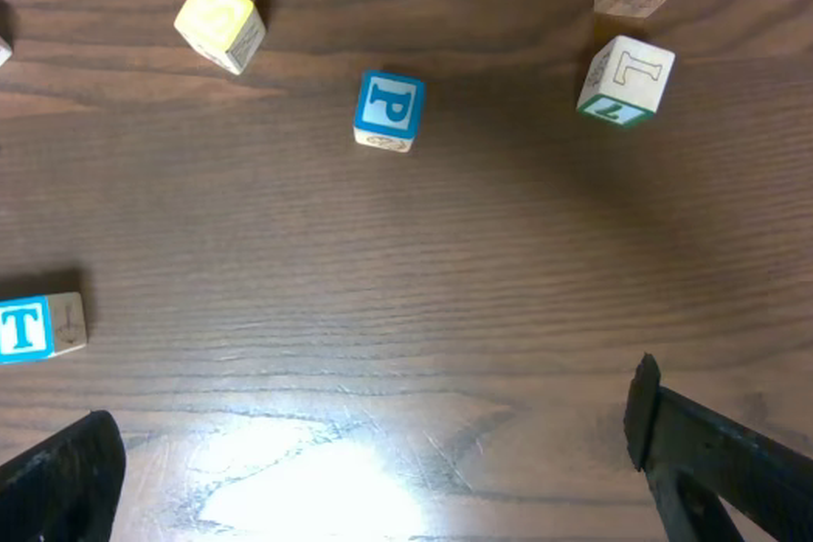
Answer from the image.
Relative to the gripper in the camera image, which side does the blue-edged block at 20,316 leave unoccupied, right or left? Right
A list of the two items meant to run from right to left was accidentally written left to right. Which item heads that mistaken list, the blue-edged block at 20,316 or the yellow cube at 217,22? The blue-edged block
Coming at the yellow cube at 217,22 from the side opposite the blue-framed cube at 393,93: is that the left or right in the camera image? Left
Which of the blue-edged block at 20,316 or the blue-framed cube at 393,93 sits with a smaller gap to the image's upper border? The blue-framed cube
